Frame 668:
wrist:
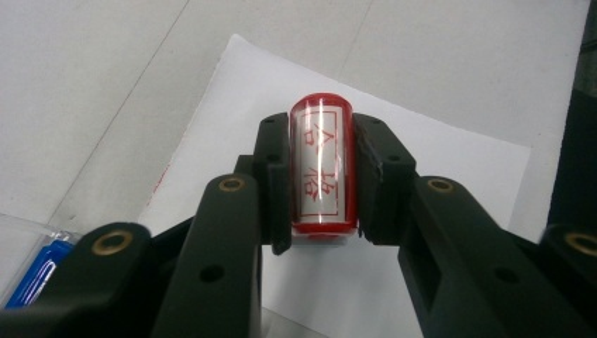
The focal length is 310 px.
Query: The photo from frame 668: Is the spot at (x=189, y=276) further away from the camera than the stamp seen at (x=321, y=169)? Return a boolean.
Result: False
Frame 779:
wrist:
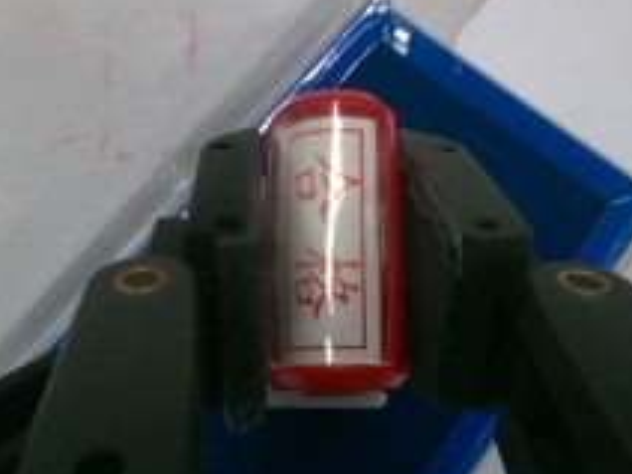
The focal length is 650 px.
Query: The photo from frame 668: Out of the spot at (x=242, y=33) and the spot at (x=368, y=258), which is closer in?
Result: The spot at (x=368, y=258), it seems.
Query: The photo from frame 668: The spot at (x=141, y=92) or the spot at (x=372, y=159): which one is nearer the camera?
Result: Looks like the spot at (x=372, y=159).
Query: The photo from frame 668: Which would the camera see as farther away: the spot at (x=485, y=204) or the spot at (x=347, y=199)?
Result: The spot at (x=485, y=204) is farther.
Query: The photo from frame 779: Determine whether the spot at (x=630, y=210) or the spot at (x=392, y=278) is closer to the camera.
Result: The nearer one is the spot at (x=392, y=278).
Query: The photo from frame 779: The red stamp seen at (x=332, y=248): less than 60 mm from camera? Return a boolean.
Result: False
